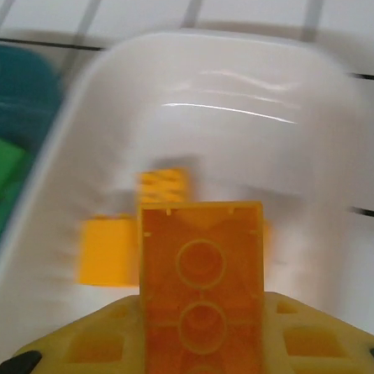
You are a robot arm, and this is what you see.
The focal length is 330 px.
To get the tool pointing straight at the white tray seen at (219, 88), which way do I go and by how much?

1.5 centimetres right, 3.6 centimetres up

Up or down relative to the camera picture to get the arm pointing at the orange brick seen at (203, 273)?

up

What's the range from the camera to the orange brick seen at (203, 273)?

8.0 centimetres

